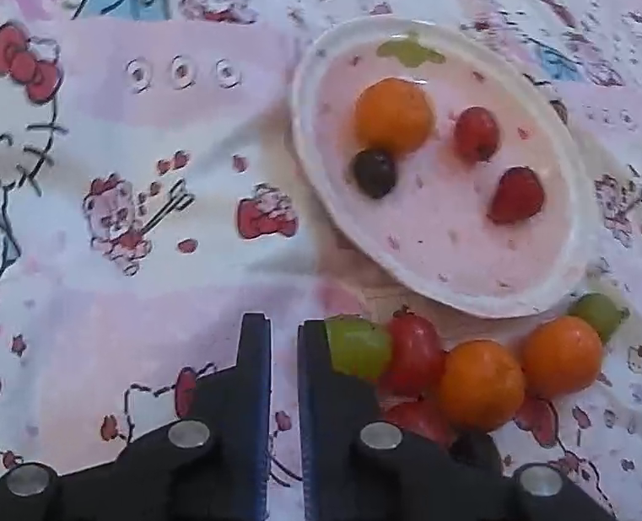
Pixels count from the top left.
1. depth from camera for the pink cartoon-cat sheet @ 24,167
I'd estimate 195 millimetres.
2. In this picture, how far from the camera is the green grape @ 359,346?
Around 201 millimetres.
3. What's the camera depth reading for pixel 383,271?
Looks like 243 millimetres.
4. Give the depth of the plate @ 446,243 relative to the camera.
Close to 274 millimetres.
